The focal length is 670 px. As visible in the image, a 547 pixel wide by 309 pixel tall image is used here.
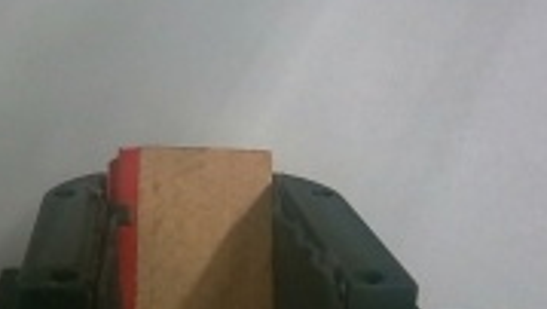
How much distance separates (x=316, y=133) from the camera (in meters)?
0.167

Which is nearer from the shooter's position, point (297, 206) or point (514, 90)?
point (297, 206)

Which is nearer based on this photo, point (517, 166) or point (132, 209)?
point (132, 209)

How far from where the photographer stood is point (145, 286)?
0.283ft

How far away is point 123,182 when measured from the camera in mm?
87

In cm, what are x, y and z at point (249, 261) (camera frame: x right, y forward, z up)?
(-0.3, 9.1, -1.5)

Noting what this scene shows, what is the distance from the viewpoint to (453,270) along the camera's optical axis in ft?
0.533

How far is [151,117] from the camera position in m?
0.160

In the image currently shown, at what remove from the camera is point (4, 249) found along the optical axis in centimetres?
14.1

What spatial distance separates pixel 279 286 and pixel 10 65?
102 mm

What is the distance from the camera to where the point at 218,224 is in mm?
89

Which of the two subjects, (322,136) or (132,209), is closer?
(132,209)

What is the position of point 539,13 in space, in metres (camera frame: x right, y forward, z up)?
(0.065, 0.190, 0.035)

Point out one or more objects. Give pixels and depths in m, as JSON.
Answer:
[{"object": "small wooden block", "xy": [200, 264], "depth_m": 0.088}]

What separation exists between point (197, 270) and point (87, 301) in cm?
2.1

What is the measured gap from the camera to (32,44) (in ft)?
0.524

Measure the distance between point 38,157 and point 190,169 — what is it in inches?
2.98

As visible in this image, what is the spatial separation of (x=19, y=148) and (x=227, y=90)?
53 millimetres
